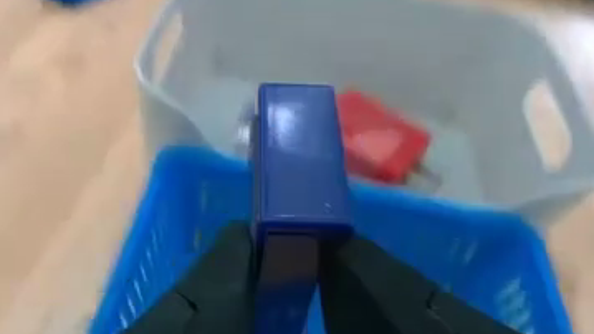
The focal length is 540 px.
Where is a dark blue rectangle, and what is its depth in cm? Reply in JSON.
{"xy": [295, 181], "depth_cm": 10.0}
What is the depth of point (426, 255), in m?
0.22
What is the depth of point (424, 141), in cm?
28.5
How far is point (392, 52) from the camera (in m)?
0.32
